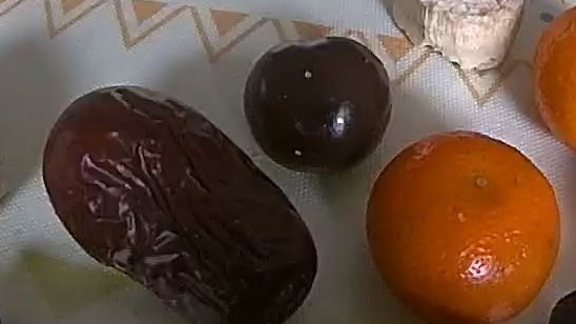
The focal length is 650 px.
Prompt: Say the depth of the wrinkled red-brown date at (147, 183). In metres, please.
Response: ~0.097 m

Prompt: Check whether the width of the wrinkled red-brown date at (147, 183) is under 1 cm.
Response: No

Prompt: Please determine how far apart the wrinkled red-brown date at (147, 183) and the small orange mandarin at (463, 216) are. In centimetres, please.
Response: ~4.9 cm

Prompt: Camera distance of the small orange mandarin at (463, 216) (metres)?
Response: ~0.097 m

